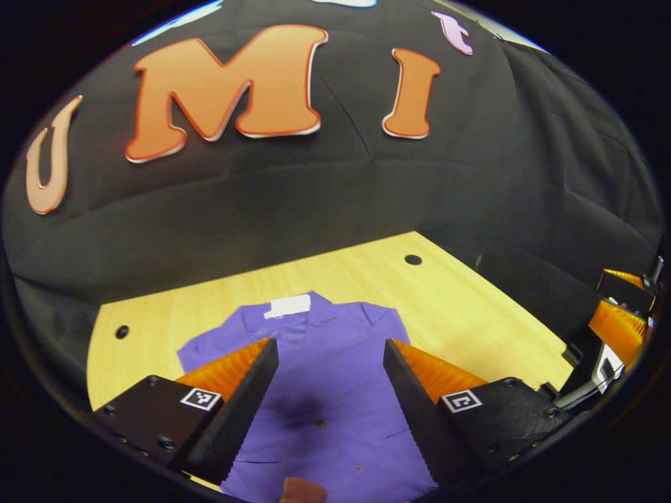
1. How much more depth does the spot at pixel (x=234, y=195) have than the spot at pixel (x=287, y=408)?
13.0 cm
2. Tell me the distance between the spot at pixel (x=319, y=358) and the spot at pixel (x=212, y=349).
22.0 cm
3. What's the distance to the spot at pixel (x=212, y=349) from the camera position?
36.5 cm
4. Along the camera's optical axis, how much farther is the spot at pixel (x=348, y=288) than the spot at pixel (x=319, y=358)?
19.3 cm
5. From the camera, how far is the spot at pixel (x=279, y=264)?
64.2 cm
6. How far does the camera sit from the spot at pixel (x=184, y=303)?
48.5 cm
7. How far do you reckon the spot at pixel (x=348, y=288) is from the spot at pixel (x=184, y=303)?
44.8 cm
